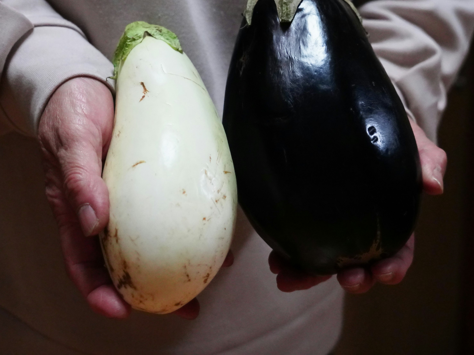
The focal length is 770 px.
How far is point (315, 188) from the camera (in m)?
0.519
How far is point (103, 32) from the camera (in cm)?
62.8
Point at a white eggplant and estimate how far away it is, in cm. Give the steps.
Position in the image: (164, 176)
Edge pixels: (159, 26), (172, 311)
Span in pixels = sqrt((172 - 159)**2 + (311 - 26)**2) = 285 px
Real span ~ 19.0 cm
Distance = focal length * real span / span in pixels = 770 * 19.0 / 285 = 51.3 cm
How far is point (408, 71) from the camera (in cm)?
68.9
